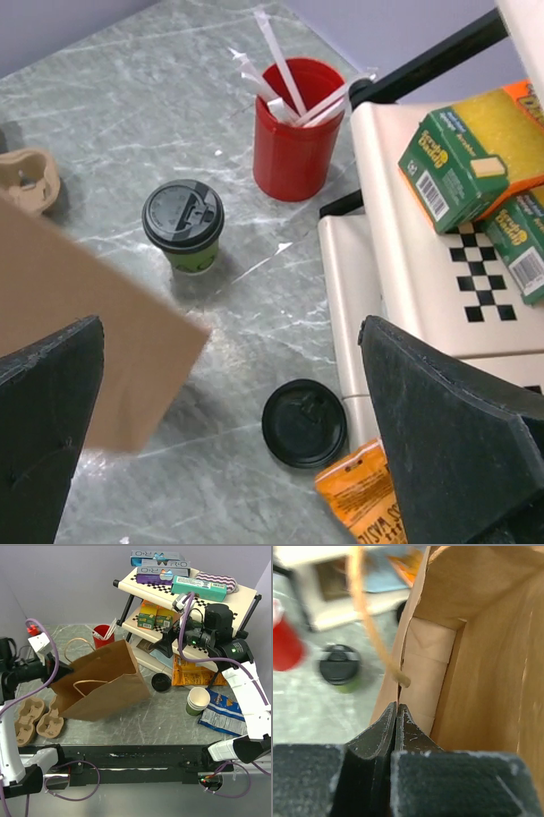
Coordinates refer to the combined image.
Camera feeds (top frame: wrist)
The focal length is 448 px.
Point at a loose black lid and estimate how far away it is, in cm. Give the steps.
Pixel: (303, 423)
Endpoints: (304, 379), (304, 468)
Apparent size = 468 − 379 = 89 px
Actual size ≈ 9.4 cm
Distance from the camera = focal length × actual size ÷ apparent size = 448 × 9.4 ÷ 89 = 47.3 cm
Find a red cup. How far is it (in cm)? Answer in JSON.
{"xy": [297, 132], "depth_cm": 49.5}
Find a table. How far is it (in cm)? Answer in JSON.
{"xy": [140, 102], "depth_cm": 69.3}
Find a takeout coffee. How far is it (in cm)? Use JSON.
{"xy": [185, 224], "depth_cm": 48.0}
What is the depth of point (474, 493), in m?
0.075
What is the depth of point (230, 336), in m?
0.551
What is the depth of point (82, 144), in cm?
66.2
